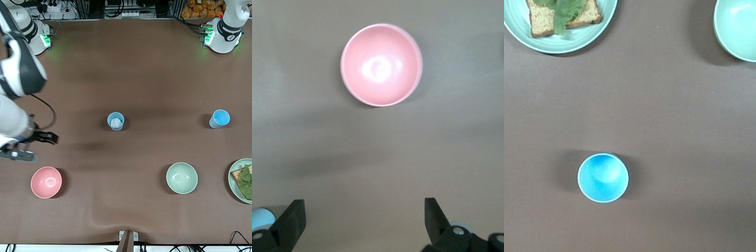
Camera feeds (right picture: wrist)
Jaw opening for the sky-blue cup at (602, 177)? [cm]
8.4cm
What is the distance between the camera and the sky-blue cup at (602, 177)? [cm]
59.7cm
